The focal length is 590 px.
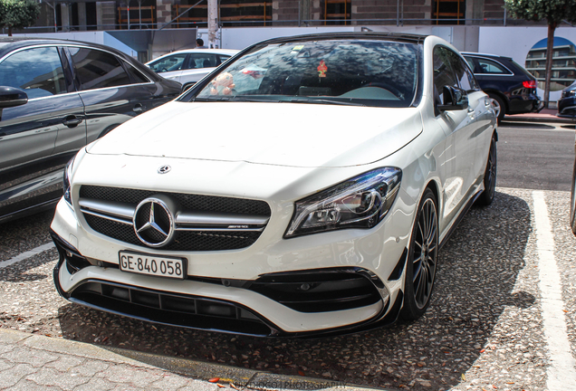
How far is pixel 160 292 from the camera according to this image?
8.45 ft

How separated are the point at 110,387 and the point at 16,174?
2449 mm

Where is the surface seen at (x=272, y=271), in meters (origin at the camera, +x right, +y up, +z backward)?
(-0.07, -0.31, -2.45)

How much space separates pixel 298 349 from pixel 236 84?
6.16ft

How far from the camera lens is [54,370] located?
8.55 ft

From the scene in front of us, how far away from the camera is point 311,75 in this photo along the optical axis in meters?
3.81

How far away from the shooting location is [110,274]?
2.69 metres

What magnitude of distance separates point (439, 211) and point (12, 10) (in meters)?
29.6

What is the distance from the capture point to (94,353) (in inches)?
109

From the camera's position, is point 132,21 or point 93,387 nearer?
point 93,387

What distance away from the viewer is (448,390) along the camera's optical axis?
8.16 ft

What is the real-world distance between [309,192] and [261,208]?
21 cm

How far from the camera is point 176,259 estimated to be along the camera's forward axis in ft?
8.27

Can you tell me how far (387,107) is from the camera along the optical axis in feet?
11.0

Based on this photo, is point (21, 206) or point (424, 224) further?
point (21, 206)

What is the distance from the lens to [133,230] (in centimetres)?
264

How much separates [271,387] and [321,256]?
0.59 metres

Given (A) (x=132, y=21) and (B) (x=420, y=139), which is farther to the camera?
(A) (x=132, y=21)

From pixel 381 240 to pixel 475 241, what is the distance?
243 cm

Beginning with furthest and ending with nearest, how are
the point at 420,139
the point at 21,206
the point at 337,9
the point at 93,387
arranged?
the point at 337,9 → the point at 21,206 → the point at 420,139 → the point at 93,387

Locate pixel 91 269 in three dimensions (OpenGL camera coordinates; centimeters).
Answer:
(-91, -34, -275)

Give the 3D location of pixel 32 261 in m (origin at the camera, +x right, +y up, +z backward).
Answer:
(-1.79, -0.46, -4.13)

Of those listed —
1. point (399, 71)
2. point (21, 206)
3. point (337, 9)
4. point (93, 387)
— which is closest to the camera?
point (93, 387)
